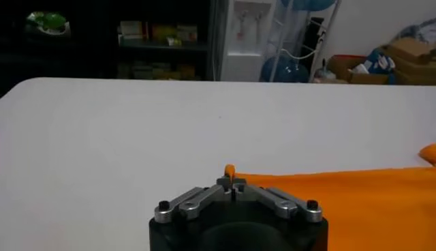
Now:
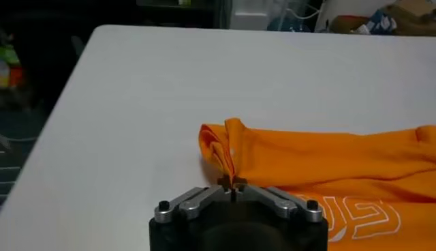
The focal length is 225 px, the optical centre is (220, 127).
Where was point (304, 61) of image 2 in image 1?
[303, 126]
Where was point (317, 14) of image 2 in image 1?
[312, 54]
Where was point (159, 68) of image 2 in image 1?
[84, 147]
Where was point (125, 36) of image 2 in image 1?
[57, 93]
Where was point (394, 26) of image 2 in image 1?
[393, 66]
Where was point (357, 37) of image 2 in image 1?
[369, 88]
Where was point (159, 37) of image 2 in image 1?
[105, 94]
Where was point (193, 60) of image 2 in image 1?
[143, 130]
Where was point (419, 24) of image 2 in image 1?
[418, 64]
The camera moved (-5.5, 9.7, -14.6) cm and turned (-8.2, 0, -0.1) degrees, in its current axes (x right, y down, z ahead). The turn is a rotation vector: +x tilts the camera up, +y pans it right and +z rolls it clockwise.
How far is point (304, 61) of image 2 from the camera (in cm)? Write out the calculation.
Same point in image 1: (303, 126)
Lens distortion: small
With the camera's turn undone = (303, 126) rotated by (8.2, 0, 0.1) degrees = (304, 94)
Parallax in y = 94 - 61 = 33 px
Pixels from centre = 94 - 127 = -33 px
Depth = (focal length * move down - pixels from centre * move ahead) / parallax = (225 * 9.7 - (-33) * (-14.6)) / 33 = (2182.5 - 481.8) / 33 = 1700.7 / 33 = 51.5 cm
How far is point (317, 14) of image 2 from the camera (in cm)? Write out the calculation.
Same point in image 1: (312, 54)
Lens distortion: small
With the camera's turn undone = (312, 54) rotated by (8.2, 0, 0.1) degrees = (318, 17)
Parallax in y = 17 - 14 = 3 px, too small to triangulate
Depth: about 174.9 cm
